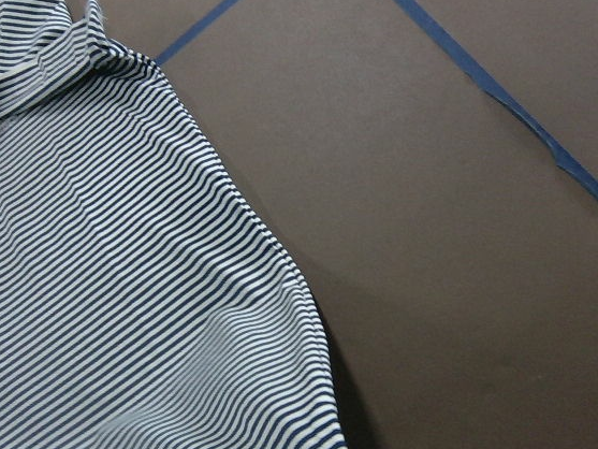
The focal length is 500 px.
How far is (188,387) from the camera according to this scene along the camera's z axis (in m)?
0.29

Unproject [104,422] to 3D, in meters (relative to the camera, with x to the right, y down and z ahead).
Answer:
(-0.120, 0.122, 0.306)

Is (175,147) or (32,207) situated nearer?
(175,147)

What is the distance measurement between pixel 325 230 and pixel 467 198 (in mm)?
90

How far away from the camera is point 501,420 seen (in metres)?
0.26

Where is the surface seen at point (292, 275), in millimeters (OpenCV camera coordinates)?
(-4, 30, 294)

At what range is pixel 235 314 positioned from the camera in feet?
0.98

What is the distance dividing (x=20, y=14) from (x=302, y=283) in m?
0.34

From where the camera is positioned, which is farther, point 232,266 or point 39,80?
point 39,80

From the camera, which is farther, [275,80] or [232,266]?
[275,80]

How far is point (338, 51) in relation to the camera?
35.7 centimetres

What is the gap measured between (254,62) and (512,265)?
0.23 m

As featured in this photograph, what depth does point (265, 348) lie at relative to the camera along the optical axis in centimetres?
27.4

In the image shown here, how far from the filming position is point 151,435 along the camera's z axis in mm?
287

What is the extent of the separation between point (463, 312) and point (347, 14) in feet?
0.74

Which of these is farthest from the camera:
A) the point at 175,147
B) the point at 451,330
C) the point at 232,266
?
the point at 175,147

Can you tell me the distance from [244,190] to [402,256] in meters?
0.12

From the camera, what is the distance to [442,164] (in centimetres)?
31.1

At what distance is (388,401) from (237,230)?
0.451 feet

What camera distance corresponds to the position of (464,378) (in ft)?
0.90

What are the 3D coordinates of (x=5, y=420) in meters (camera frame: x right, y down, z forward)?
(-0.192, 0.128, 0.324)

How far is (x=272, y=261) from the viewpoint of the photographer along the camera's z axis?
11.97 inches

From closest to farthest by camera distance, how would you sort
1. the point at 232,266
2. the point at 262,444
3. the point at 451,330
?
1. the point at 262,444
2. the point at 451,330
3. the point at 232,266
